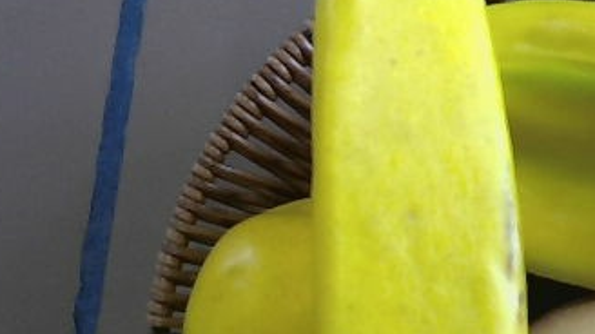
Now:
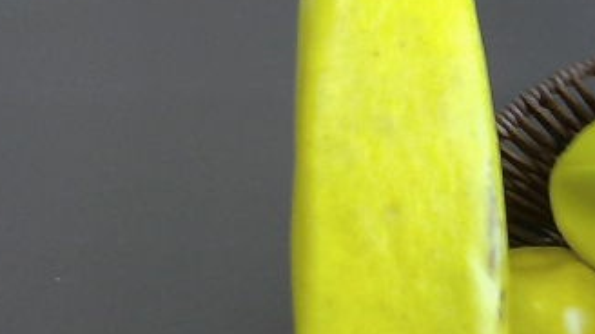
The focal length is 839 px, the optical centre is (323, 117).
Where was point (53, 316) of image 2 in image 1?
out of view
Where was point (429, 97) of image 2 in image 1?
moved
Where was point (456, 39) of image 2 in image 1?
moved
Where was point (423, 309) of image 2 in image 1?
moved
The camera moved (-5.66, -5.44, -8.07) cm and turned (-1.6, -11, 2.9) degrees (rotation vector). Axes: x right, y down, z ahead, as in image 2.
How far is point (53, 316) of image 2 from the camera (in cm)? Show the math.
In image 1: out of view, so can't triangulate
Depth ≈ 47.4 cm
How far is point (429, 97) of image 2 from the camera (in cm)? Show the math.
In image 1: it moved, so can't triangulate
Depth ≈ 11.4 cm
